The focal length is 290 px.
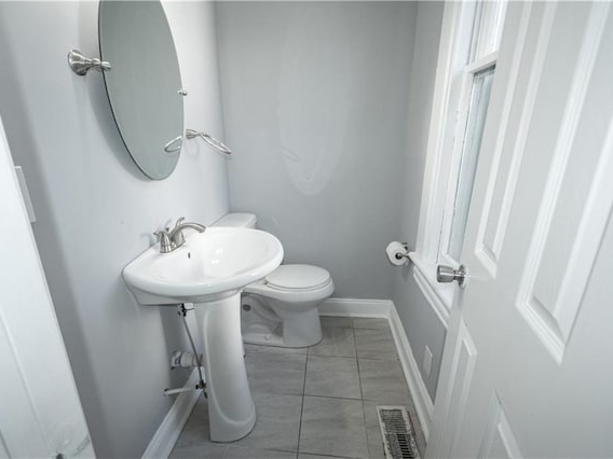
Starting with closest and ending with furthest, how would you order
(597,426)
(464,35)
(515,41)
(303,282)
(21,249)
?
(597,426), (21,249), (515,41), (464,35), (303,282)

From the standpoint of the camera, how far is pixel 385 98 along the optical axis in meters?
1.78

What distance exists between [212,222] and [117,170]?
0.77 m

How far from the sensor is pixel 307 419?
1392mm

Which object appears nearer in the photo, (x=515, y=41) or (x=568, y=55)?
(x=568, y=55)

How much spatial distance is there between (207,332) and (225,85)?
149 cm

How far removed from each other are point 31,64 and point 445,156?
1450 millimetres

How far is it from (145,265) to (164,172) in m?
0.40

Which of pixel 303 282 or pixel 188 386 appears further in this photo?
pixel 303 282

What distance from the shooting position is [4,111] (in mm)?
564

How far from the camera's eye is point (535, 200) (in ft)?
1.50

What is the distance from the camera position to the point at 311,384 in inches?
62.9

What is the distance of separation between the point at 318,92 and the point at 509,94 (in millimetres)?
1391

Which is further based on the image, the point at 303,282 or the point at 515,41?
the point at 303,282

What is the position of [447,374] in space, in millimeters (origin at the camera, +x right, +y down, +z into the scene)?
(397, 411, 822)

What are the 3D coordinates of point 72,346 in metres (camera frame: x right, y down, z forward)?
(-0.63, 0.31, 0.74)

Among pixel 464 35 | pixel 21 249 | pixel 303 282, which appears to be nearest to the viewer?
pixel 21 249

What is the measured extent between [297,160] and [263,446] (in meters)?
1.57

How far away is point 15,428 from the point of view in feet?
1.29

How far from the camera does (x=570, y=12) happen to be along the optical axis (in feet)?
1.34

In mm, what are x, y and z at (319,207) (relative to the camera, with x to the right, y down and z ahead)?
(89, -155, 1989)

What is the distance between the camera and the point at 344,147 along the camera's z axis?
1867 mm

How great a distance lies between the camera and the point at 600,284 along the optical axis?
0.33 meters
